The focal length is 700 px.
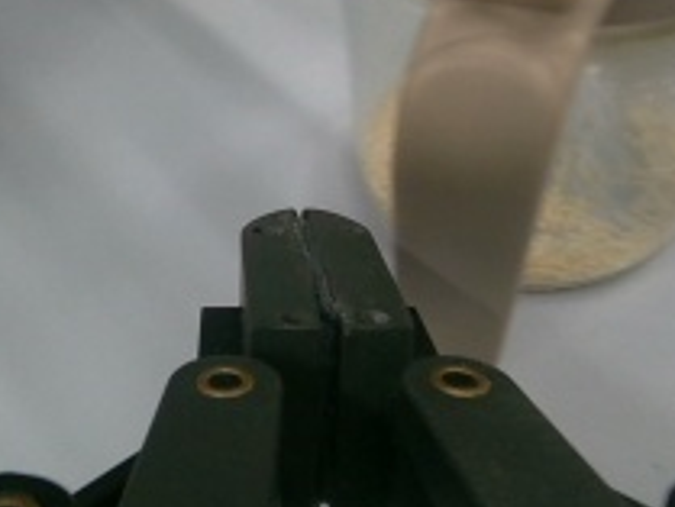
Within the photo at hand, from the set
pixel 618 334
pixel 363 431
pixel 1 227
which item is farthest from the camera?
pixel 1 227

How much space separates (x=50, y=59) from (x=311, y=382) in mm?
181

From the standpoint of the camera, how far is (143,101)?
0.202 metres

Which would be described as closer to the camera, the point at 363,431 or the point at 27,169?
the point at 363,431

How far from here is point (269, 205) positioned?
179 mm

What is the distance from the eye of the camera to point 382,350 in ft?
0.255

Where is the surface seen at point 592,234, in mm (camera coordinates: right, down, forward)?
(55, -4, 163)

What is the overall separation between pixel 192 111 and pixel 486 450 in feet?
0.513

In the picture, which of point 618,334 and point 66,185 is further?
point 66,185

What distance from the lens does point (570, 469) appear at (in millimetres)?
62

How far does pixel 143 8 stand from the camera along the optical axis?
222 millimetres

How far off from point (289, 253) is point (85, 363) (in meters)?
0.092

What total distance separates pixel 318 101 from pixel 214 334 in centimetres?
11.8

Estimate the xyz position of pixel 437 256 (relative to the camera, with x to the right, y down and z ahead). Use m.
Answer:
(0.014, 0.000, 0.102)

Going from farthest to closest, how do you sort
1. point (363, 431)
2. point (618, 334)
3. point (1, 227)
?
point (1, 227)
point (618, 334)
point (363, 431)

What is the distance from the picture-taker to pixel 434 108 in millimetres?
92

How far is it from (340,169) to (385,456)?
0.112m

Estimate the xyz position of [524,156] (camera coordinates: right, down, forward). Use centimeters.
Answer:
(2.4, -1.2, 9.3)

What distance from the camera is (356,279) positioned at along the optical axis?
8.7 cm

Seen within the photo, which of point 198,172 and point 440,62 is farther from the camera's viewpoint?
point 198,172

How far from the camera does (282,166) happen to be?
0.185 meters

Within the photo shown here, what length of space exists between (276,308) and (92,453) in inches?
3.66

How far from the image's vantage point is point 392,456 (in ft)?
0.256
